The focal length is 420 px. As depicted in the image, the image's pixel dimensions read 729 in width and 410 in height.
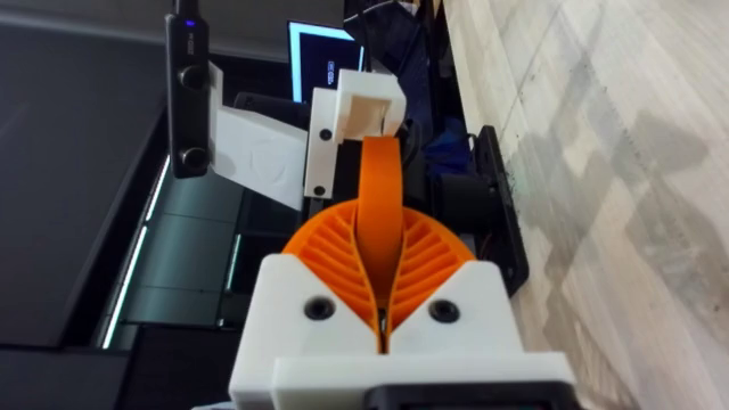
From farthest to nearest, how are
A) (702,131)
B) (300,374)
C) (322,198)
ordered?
(322,198)
(702,131)
(300,374)

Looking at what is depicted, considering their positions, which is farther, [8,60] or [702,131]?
[8,60]

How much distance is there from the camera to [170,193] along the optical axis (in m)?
4.029

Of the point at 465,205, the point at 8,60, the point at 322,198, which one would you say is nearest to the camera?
the point at 322,198

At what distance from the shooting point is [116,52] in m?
3.097

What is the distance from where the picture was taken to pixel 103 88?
2900 mm

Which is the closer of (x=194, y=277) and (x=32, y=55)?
(x=32, y=55)

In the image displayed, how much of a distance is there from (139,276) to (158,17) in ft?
7.340

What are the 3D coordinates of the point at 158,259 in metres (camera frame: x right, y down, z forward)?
(-1.946, 0.556, 3.850)

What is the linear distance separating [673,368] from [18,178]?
3.151 metres

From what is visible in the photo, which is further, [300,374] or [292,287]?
[292,287]

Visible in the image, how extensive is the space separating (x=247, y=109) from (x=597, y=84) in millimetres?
263

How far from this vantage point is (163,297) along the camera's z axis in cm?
374.5

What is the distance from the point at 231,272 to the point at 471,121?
3729 millimetres

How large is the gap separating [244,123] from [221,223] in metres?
3.951

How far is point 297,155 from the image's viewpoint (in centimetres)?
30.1

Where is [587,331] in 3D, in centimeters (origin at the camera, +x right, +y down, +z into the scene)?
(14.5, 8.9, 27.8)

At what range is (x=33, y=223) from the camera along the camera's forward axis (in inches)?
91.32

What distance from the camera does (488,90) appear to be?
509 millimetres

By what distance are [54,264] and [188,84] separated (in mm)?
2492

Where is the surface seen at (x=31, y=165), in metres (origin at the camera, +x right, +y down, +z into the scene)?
(-2.033, -0.201, 2.501)

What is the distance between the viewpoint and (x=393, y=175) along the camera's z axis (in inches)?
6.18

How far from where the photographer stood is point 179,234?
3933 mm
